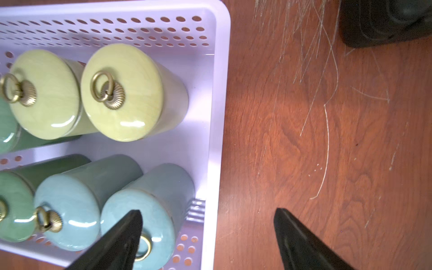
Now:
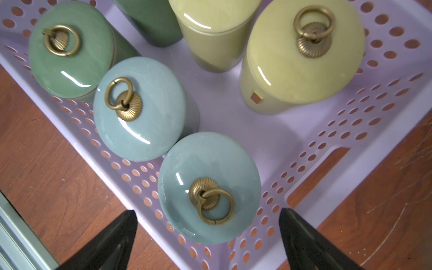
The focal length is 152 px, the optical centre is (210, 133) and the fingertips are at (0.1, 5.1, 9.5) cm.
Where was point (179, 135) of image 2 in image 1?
[97, 206]
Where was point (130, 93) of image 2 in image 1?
[45, 214]
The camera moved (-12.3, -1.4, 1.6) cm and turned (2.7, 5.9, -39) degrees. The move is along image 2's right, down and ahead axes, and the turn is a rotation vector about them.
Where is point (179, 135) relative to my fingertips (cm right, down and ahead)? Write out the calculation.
Same point in image 1: (97, 206)
Lens distortion: small
Without the rotation = (97, 206) rotated by (-2.7, -5.9, 39) degrees = (43, 118)
Shift in x = 43 - 179 = -136 px
Pixels from centre = 43 - 210 = -167 px
Depth = (focal length * move right - pixels from centre * move ahead) / shift = (152 * (-12.3) - (-167) * 1.6) / (-136) = (-1869.6 - (-267.2)) / (-136) = -1602.4 / (-136) = 11.8 cm
Right of the camera = (x - centre x) * depth / focal length = (179 - 210) * 11.8 / 152 = -2.4 cm
Down from the camera = (y - centre y) * depth / focal length = (135 - 133) * 11.8 / 152 = 0.2 cm
Offset = (right, down, depth) - fingertips = (-2.4, 0.2, 11.8) - (0.1, 5.1, 9.5) = (-2.5, -4.9, 2.3) cm
Would closing now pinch that exact spot? no
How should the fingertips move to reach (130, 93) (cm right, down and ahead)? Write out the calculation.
Same point in image 1: (45, 214)
Lens distortion: small
Without the rotation = (45, 214) rotated by (-2.7, -5.9, 39) degrees = (-15, 87)
Shift in x = -15 - 130 = -145 px
Pixels from centre = -15 - 210 = -225 px
Depth = (focal length * move right - pixels from centre * move ahead) / shift = (152 * (-12.3) - (-225) * 1.6) / (-145) = (-1869.6 - (-360)) / (-145) = -1509.6 / (-145) = 10.4 cm
Right of the camera: about -5.4 cm
Down from the camera: about -2.5 cm
Offset = (right, down, depth) - fingertips = (-5.4, -2.5, 10.4) - (0.1, 5.1, 9.5) = (-5.5, -7.6, 0.9) cm
Would closing now pinch that exact spot? no
